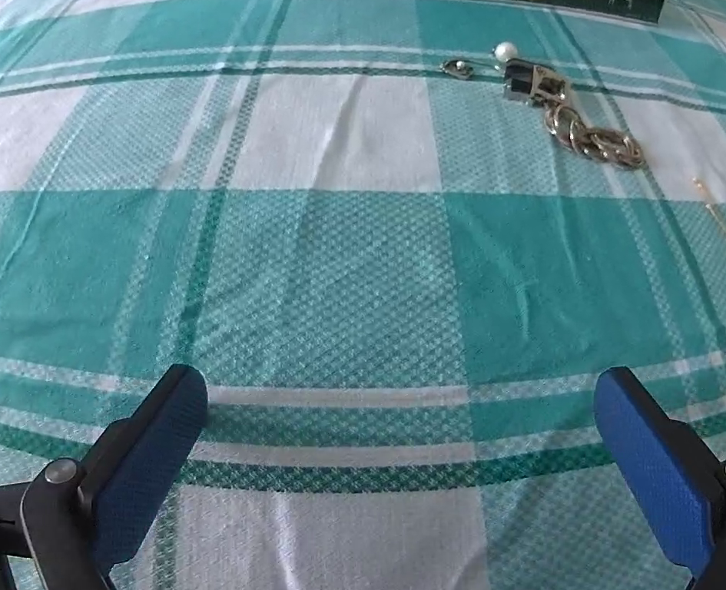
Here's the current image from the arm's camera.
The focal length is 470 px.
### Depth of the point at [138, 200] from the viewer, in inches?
6.1

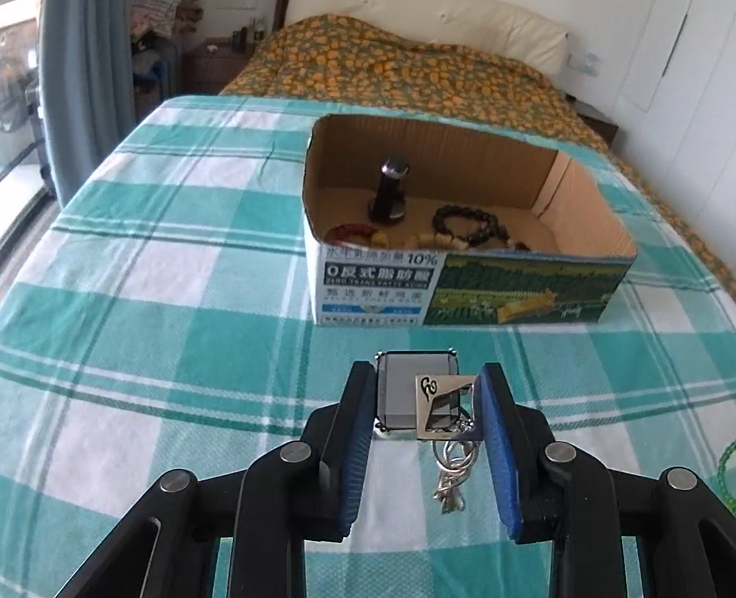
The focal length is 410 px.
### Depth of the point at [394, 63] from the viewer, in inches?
69.4

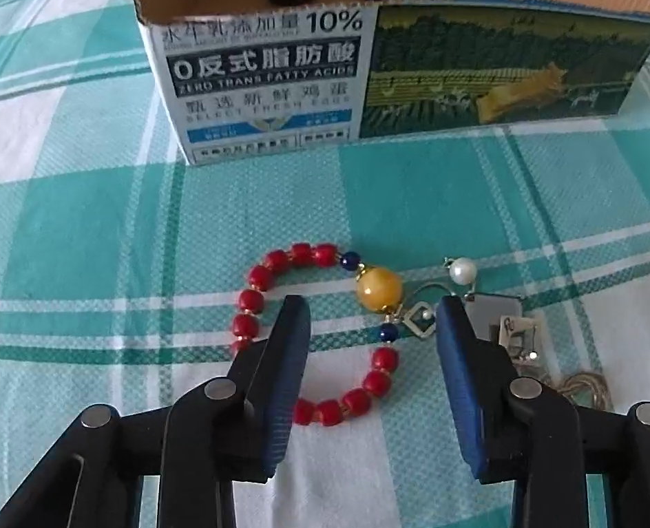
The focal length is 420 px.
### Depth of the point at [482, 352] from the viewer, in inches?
3.7

